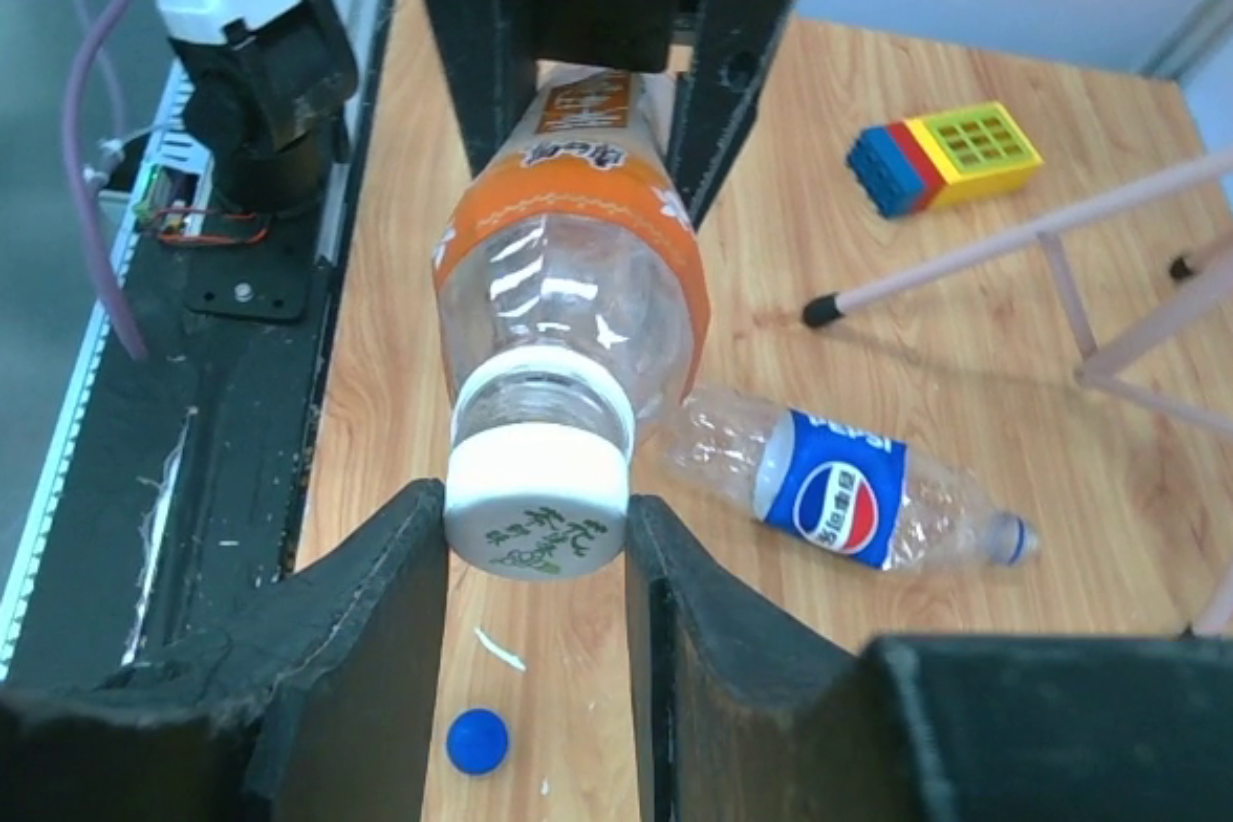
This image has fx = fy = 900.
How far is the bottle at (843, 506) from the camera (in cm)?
53.6
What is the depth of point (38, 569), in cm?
44.8
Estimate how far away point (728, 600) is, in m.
0.10
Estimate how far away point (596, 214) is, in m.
0.17
